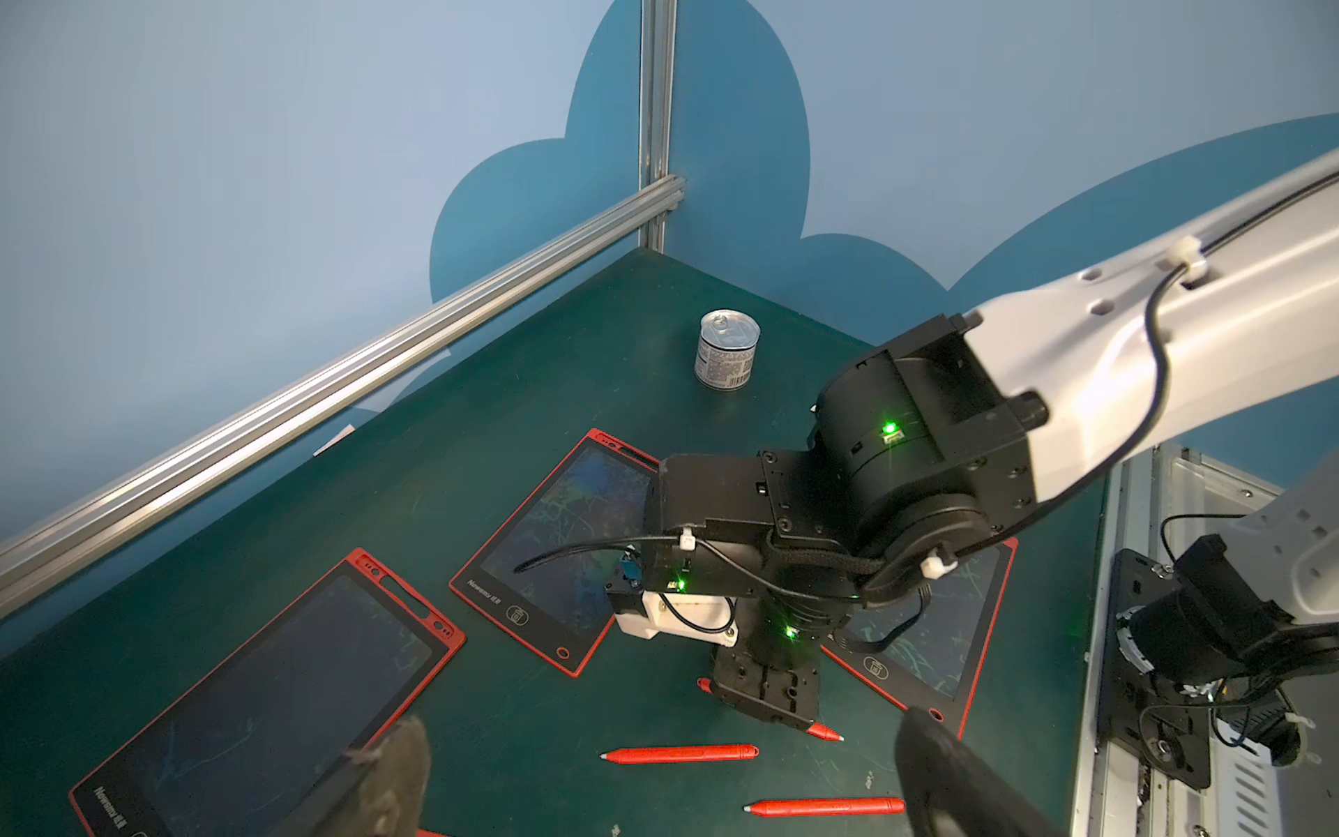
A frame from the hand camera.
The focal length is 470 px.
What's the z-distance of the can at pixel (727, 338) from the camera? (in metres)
The camera is 0.554 metres from the can at pixel (727, 338).
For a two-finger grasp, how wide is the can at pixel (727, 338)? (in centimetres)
roughly 6.8 centimetres
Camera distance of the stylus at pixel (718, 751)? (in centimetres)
Estimated at 34.7 centimetres.
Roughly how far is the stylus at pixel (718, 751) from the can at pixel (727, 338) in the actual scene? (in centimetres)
Roughly 39.4 centimetres in a straight line.
